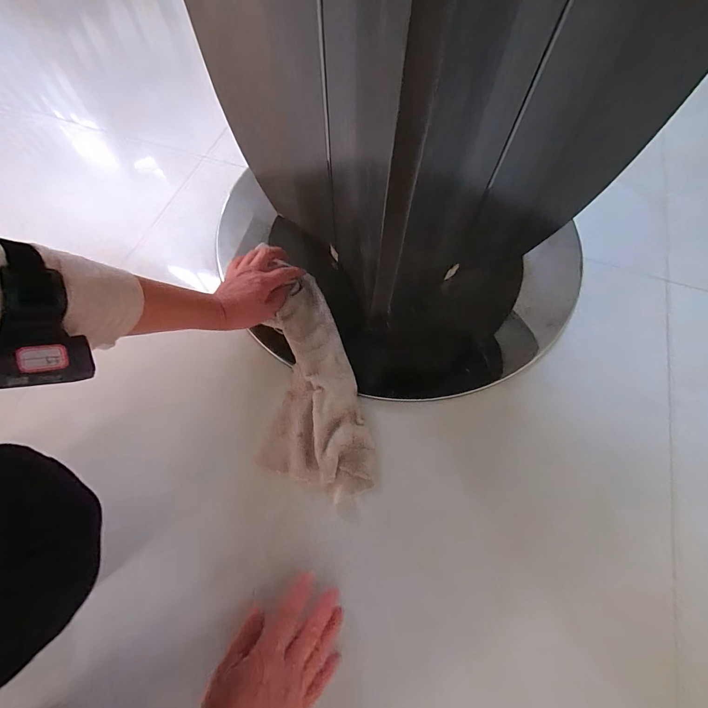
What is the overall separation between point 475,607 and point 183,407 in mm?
401

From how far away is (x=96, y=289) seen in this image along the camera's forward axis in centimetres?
28.8

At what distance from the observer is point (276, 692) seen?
27.7cm

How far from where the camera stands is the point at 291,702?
27.9 centimetres

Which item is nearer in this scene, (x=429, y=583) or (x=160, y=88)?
(x=429, y=583)

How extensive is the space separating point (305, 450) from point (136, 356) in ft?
0.826

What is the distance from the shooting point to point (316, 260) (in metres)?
0.571

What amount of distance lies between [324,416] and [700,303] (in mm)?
575

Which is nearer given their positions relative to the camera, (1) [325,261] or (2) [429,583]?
(2) [429,583]

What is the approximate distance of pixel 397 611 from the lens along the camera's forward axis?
365mm

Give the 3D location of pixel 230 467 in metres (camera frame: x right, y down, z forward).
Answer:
(-0.150, 0.138, 0.424)

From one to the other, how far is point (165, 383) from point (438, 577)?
0.398 m

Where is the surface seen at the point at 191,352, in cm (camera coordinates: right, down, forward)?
(-21.7, -0.2, 46.5)

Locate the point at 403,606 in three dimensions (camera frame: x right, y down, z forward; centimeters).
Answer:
(5.2, 26.5, 36.6)

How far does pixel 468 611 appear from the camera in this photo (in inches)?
13.89

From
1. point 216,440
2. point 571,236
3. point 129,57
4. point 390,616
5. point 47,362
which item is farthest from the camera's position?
point 129,57

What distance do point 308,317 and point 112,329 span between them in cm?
21.8

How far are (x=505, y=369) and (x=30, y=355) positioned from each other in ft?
1.574

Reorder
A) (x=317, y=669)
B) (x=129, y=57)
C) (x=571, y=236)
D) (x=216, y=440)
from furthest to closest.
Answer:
(x=129, y=57) → (x=571, y=236) → (x=216, y=440) → (x=317, y=669)

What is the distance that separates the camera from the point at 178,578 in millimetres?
370

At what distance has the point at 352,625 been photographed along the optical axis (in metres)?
0.358

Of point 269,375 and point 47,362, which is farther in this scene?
point 269,375

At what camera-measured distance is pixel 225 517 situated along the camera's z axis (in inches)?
15.75
